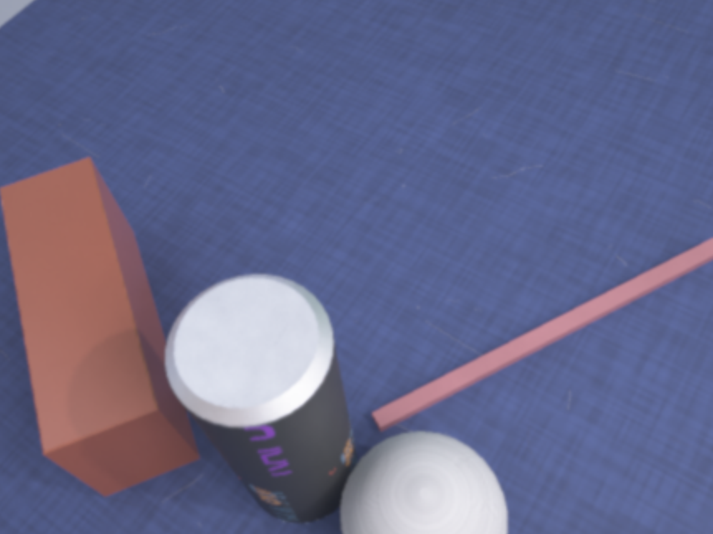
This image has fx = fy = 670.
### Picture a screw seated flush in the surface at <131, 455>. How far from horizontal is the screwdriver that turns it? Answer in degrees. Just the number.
0

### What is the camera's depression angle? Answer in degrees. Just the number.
56

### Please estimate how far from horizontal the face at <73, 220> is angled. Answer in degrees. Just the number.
0

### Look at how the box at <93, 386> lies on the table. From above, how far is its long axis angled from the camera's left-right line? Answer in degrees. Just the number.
68

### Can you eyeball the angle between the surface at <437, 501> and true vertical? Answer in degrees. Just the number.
81

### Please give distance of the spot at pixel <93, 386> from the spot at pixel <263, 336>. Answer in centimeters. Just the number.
11

